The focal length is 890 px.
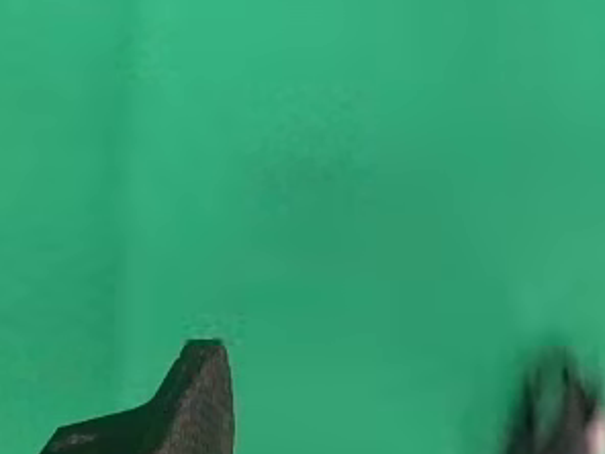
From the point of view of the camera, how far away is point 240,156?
31.0 cm

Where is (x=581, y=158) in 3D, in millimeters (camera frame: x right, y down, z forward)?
(99, -25, 308)

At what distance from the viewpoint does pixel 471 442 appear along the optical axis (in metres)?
0.30

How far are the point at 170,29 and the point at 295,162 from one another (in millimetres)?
59

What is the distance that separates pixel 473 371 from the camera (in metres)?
0.30

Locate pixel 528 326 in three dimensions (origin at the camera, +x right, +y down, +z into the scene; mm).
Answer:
(79, 35, 304)

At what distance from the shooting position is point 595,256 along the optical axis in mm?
305

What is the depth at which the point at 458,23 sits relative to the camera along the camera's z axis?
312 mm

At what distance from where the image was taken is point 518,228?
0.31 metres

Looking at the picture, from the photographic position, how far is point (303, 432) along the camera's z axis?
0.996ft

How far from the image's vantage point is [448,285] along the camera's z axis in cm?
30.6

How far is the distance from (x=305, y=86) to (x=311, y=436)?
0.389 ft

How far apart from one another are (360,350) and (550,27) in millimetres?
131

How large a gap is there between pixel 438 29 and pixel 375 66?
2.6 centimetres

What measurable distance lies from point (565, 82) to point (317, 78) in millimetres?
86

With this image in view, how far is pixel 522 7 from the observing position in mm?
312

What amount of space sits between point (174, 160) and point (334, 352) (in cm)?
8.3

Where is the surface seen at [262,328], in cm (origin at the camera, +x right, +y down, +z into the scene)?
(-1.2, 3.4, 30.6)
